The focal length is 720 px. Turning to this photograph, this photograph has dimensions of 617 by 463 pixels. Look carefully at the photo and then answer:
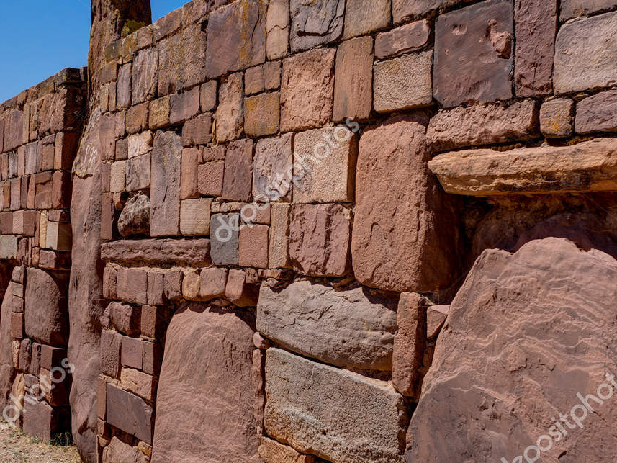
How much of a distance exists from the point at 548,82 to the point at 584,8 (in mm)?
245

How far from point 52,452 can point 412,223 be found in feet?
13.5

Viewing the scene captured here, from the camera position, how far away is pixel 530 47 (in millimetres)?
2601

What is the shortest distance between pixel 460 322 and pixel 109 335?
10.1ft

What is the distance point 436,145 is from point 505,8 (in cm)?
53

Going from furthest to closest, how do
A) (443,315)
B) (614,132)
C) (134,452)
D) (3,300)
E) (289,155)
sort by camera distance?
(3,300)
(134,452)
(289,155)
(443,315)
(614,132)

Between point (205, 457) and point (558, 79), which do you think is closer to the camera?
point (558, 79)

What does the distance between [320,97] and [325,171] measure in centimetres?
36

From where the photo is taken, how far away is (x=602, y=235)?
2.46m

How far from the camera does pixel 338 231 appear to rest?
3.25 meters

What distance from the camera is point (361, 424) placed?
3.07 meters

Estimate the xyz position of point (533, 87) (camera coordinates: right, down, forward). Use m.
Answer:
(0.75, -0.48, 2.57)

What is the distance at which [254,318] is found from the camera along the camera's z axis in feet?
12.6

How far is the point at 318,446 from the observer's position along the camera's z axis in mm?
3277

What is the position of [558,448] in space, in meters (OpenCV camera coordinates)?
(0.81, 0.71, 2.40)

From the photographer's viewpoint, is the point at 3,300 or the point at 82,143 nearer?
the point at 82,143

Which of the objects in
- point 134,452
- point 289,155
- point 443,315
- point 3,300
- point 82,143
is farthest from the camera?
point 3,300

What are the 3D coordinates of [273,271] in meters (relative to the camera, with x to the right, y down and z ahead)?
(-0.18, 0.20, 3.60)

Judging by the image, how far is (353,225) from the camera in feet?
10.5

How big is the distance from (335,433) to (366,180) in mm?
1126

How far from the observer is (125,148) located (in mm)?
5039

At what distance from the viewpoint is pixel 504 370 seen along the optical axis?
2.60 metres

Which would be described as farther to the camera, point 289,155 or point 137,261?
point 137,261
